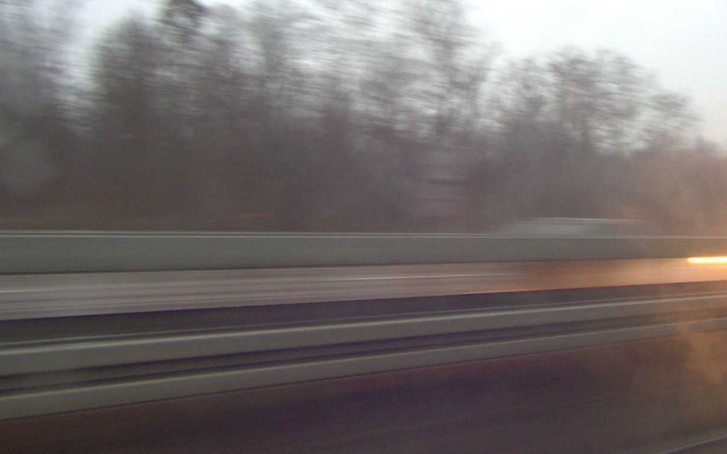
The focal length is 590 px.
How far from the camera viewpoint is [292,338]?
347 cm

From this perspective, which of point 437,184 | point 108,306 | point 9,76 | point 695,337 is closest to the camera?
point 108,306

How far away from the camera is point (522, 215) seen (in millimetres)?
36263

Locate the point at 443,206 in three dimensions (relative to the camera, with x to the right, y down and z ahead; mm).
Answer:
(2865, -707, 20564)

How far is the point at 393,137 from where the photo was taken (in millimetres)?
33477

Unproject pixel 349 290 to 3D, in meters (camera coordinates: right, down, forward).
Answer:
(-0.09, 0.42, 4.13)

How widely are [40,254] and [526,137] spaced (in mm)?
46504

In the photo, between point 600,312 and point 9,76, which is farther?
point 9,76

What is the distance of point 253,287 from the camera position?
3674mm

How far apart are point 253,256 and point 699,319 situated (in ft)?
13.1

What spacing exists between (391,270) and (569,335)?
4.82 feet

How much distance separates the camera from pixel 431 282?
4.44m

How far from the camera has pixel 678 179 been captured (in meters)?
41.7

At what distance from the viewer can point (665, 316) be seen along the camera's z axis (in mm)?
4820

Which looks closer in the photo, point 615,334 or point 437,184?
point 615,334

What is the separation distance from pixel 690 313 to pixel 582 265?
1.08 meters

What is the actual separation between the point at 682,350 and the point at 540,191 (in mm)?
33308

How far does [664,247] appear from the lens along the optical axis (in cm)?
499

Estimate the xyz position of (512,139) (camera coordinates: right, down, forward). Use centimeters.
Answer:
(1371, -771, 5251)

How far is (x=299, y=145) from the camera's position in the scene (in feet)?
94.3

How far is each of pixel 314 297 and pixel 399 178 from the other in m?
29.5

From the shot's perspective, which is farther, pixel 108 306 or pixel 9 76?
pixel 9 76

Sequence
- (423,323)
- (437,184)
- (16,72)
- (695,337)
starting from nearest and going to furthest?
(423,323), (695,337), (437,184), (16,72)
